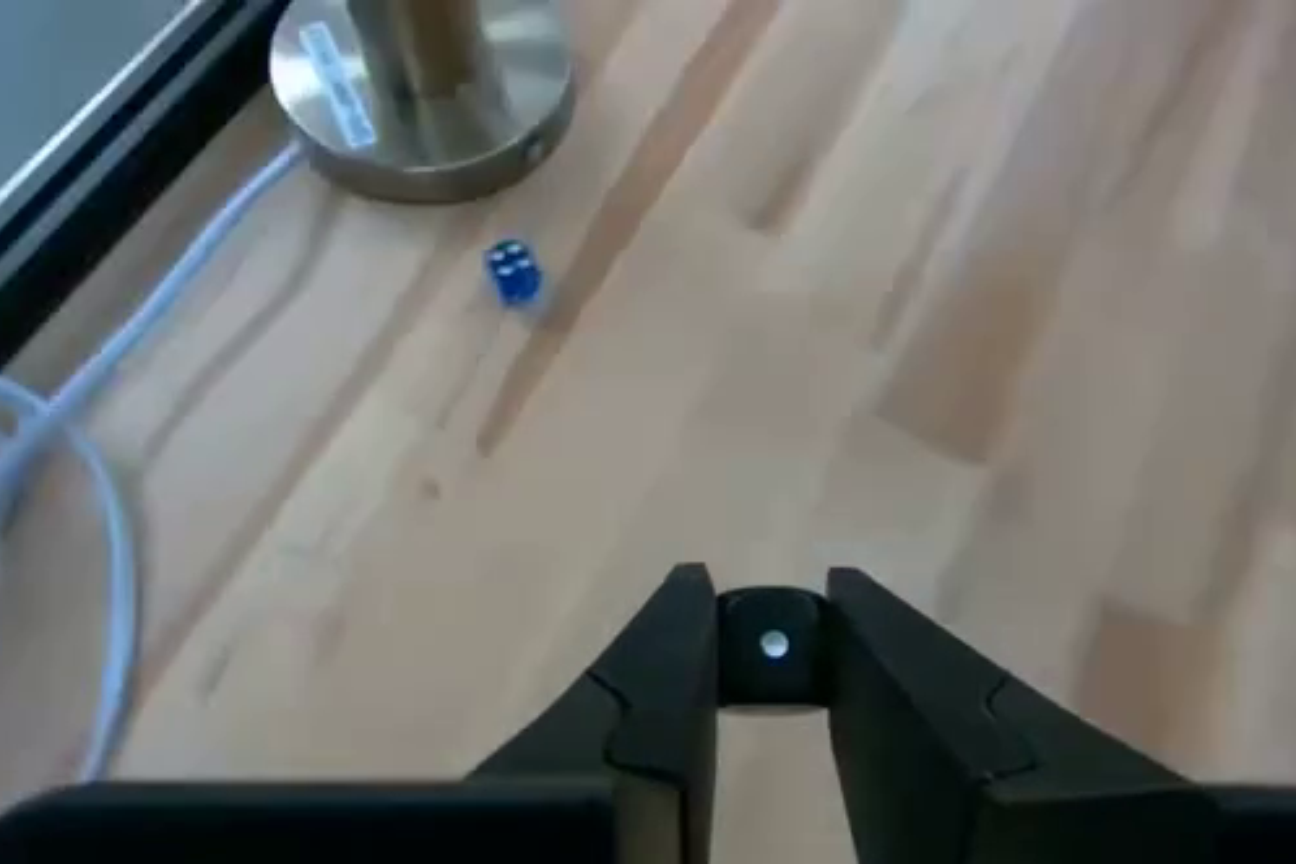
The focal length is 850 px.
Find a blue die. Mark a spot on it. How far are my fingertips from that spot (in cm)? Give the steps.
Where the fingertips would meet: at (768, 622), depth ≈ 11.0 cm
Blue die: at (513, 274), depth ≈ 25.3 cm
Forward = object depth - fingertip depth = 25.3 - 11.0 = 14.3 cm
Right of the fingertips ≈ -6.3 cm
Down from the fingertips ≈ -7.9 cm
Straight-line distance = sqrt(forward^2 + right^2 + down^2) = sqrt(14.3^2 + (-6.3)^2 + (-7.9)^2) = 17.5 cm
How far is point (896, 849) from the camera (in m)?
0.08
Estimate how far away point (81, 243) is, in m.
0.25
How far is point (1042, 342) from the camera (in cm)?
27.1
